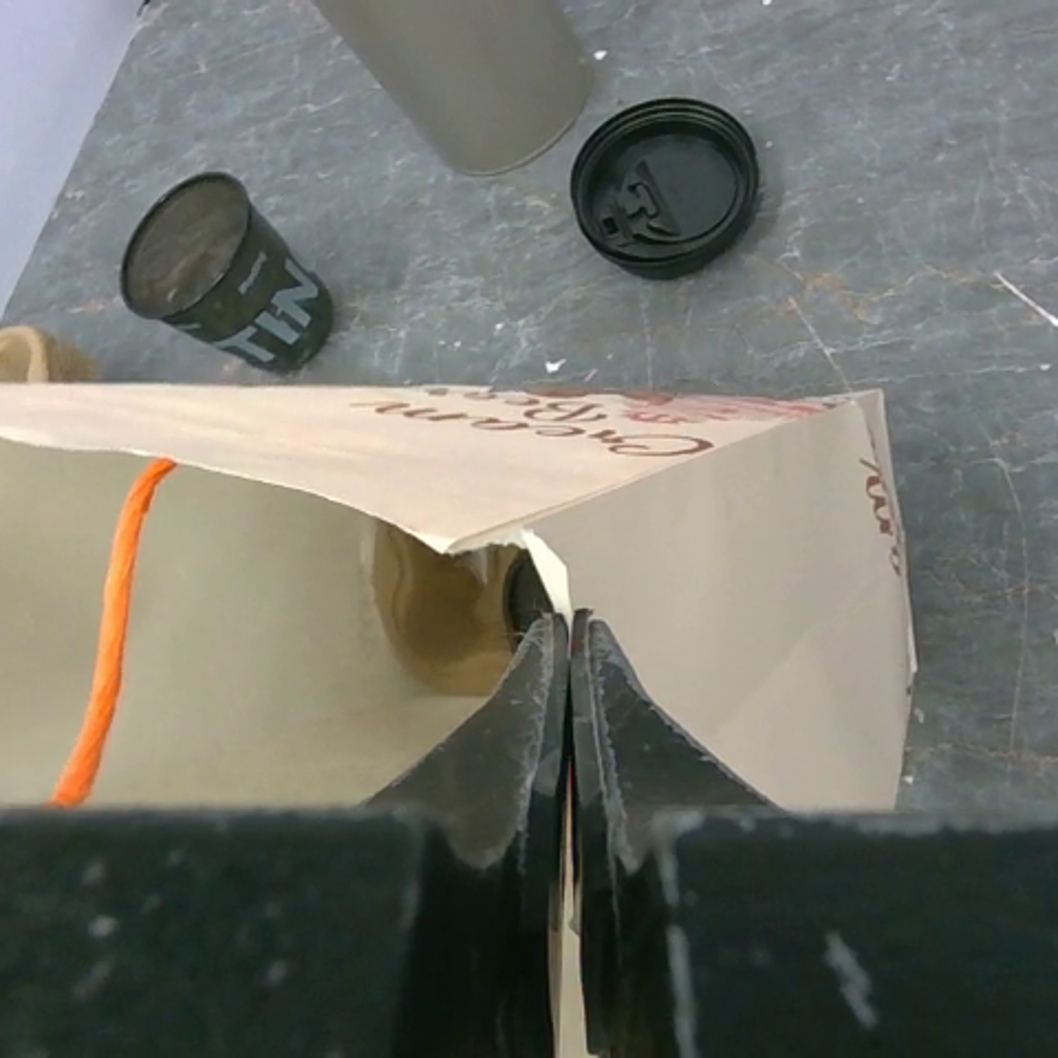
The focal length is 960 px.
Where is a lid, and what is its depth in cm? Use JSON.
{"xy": [666, 170], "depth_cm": 48.0}
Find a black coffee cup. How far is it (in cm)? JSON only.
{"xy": [212, 276], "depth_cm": 48.1}
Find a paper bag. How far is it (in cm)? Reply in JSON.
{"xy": [693, 508], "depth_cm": 18.9}
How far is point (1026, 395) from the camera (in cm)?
38.5
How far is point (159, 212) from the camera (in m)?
0.520
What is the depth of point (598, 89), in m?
0.543
